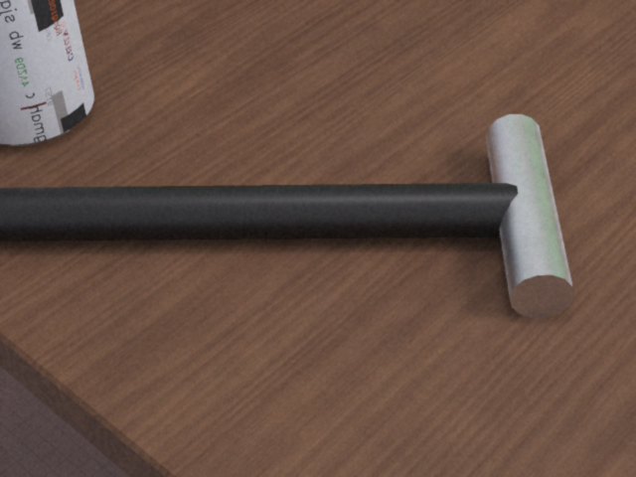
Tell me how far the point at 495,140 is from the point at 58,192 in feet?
0.681

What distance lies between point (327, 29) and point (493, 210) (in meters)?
0.202

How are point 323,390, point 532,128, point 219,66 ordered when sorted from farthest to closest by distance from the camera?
point 219,66, point 532,128, point 323,390

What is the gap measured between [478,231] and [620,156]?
10.3 cm

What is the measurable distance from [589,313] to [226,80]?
247 millimetres

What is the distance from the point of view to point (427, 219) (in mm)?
474

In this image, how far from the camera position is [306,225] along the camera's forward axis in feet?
1.568

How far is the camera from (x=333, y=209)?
47.5 cm

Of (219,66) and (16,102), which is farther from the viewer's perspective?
(219,66)

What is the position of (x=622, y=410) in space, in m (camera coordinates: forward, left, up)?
(0.416, -0.120, -0.068)

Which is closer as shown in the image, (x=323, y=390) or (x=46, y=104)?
(x=323, y=390)

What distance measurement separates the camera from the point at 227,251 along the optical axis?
49.0 cm

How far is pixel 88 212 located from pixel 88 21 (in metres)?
0.203

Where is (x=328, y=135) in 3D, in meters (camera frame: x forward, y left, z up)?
(0.551, -0.005, 0.054)

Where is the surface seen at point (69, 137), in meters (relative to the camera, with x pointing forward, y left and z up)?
(0.557, 0.131, 0.053)

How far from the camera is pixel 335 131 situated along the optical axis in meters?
0.553

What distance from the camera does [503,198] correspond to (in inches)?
18.64

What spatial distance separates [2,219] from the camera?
482 millimetres

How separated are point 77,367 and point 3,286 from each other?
6.4 centimetres

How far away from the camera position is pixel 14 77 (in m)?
0.517

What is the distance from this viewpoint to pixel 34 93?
1.729 feet

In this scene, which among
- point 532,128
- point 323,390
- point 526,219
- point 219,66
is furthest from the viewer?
point 219,66
